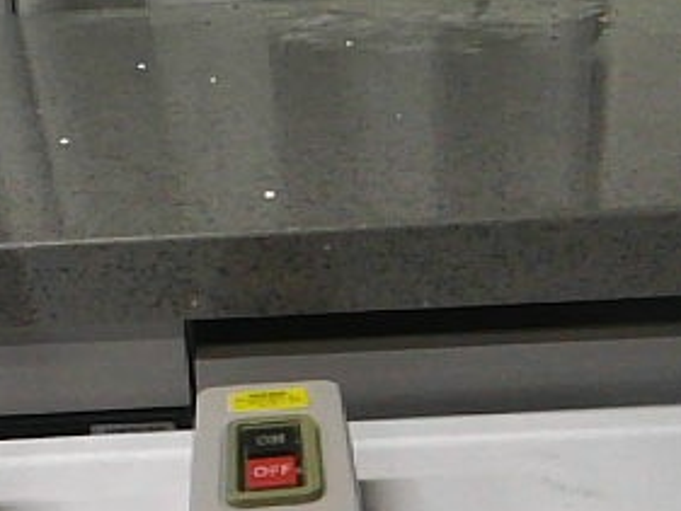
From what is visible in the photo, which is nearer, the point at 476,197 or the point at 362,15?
the point at 476,197

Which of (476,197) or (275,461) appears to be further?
(476,197)

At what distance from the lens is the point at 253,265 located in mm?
509

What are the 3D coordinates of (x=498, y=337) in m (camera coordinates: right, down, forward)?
(0.070, 0.037, 0.541)

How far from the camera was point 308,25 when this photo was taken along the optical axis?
0.950 meters

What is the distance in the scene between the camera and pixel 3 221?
530 millimetres

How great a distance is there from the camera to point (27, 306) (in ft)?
1.672

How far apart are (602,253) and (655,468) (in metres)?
0.091

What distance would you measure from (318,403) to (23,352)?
15.4cm

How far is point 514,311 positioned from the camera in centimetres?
54.6

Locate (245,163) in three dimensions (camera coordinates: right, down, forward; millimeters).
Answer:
(-48, -47, 608)

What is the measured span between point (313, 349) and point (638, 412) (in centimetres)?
14.7

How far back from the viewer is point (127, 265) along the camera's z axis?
506 mm

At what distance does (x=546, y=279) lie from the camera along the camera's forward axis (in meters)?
0.518

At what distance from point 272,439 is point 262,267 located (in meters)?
0.103

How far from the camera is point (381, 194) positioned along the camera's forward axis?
1.797 ft

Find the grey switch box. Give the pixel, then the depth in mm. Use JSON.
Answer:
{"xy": [282, 490], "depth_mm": 396}

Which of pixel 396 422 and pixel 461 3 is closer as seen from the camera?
pixel 396 422
